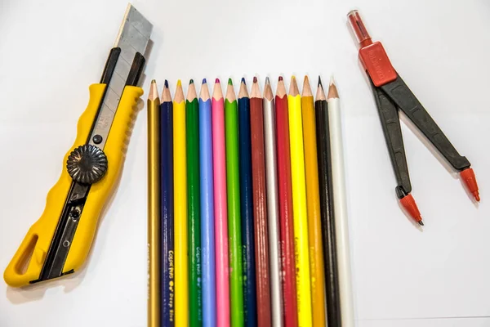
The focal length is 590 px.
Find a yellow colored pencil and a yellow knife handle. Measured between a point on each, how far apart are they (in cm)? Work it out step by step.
Yellow colored pencil: pixel (300, 206), depth: about 32.9 cm
Yellow knife handle: pixel (60, 190), depth: about 32.7 cm
Offset in the image plane: about 13.4 cm
Depth offset = 32.9 - 32.7 = 0.2 cm
Total distance = sqrt(offset in the image plane^2 + depth offset^2) = sqrt(13.4^2 + 0.2^2) = 13.4 cm
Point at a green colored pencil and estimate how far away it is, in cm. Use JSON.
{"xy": [193, 204], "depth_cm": 32.8}
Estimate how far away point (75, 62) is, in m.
0.356
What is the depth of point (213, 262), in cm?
32.5
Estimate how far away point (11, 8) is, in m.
0.360
